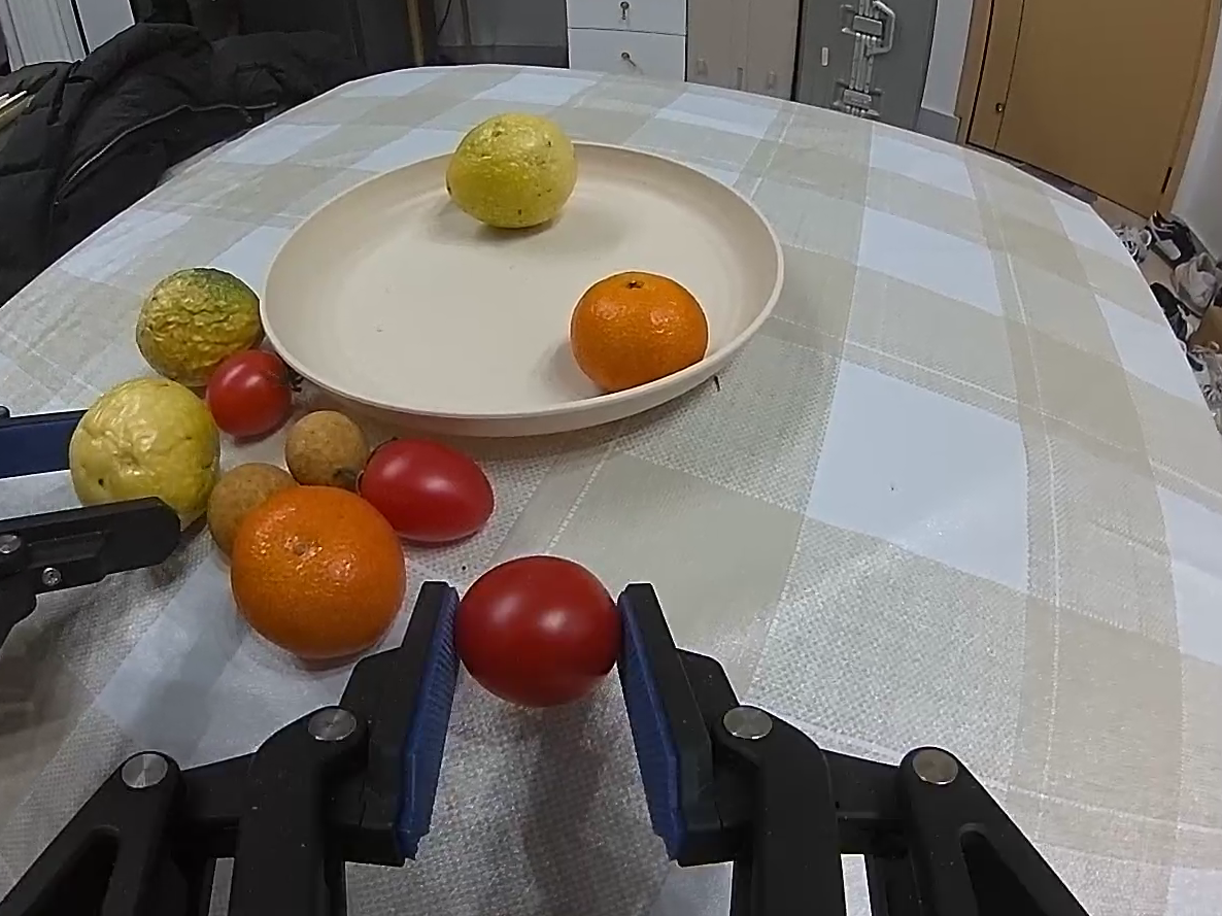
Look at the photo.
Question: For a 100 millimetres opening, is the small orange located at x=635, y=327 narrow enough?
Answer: Yep.

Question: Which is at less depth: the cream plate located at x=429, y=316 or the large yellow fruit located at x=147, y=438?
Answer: Pretty sure it's the large yellow fruit.

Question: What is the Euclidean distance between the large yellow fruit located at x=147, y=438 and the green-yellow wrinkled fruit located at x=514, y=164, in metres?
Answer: They're about 0.190 metres apart.

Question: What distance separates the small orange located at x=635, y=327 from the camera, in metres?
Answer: Around 0.190 metres.

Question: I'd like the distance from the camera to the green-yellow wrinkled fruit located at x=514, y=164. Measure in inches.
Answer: Estimated at 10.2 inches.

